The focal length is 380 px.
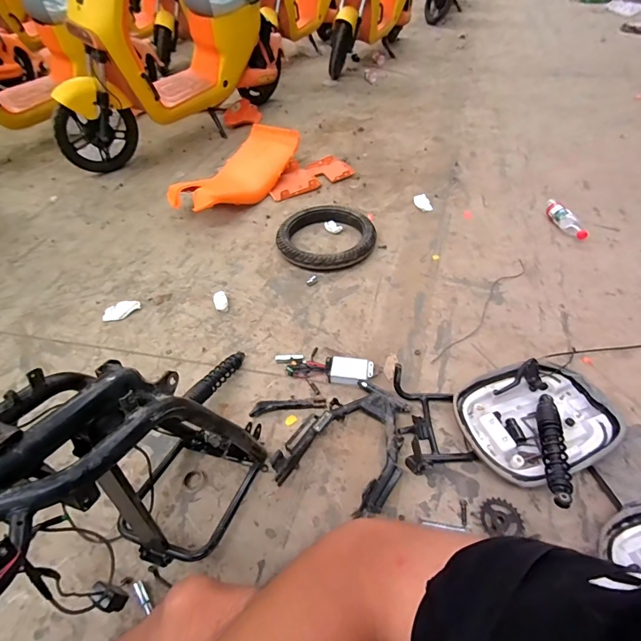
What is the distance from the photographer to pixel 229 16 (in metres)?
1.888

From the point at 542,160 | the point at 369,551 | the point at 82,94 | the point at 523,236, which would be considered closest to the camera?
the point at 369,551

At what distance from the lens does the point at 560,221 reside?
1435mm

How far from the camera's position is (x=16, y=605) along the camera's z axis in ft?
2.287

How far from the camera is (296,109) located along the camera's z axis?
2.346m

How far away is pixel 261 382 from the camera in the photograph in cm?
104.9

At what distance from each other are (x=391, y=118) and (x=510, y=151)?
0.711m

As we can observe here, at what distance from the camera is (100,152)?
1.834 m

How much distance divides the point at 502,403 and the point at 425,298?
418mm

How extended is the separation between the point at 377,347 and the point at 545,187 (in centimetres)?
120.1

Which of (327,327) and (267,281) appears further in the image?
(267,281)

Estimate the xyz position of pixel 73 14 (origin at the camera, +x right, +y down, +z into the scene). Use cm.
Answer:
(-96.5, -119.4, 149.4)

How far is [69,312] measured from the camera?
1.255 m

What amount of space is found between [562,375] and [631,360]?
9.81 inches

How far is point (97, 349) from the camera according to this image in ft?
3.779

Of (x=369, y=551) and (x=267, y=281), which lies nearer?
(x=369, y=551)

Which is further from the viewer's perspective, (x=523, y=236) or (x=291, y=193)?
(x=291, y=193)

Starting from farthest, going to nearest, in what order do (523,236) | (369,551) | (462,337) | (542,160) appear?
1. (542,160)
2. (523,236)
3. (462,337)
4. (369,551)

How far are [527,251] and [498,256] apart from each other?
107 millimetres

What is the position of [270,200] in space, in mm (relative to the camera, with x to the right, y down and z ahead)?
(-219, -520, 1663)

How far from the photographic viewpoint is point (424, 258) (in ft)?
4.503

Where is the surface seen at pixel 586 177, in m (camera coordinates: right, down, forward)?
(1.210, -0.648, 1.738)

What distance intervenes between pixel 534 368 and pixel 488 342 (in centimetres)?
17.0
